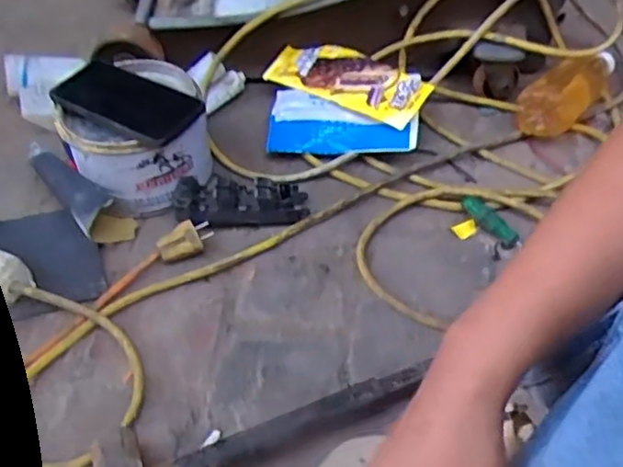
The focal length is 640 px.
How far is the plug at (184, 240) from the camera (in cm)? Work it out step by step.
Edge pixels: (160, 257), (213, 231)
Real span ≈ 6.0 cm
Span in pixels = √((213 - 160)² + (257 - 231)²) = 59 px
Depth = focal length × real span / span in pixels = 640 × 6.0 / 59 = 65.1 cm
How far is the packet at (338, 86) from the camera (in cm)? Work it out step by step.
Edge pixels: (279, 53), (421, 106)
Real span ≈ 18.3 cm
Span in pixels = √((421 - 279)² + (106 - 53)²) = 152 px
Depth = focal length × real span / span in pixels = 640 × 18.3 / 152 = 77.1 cm
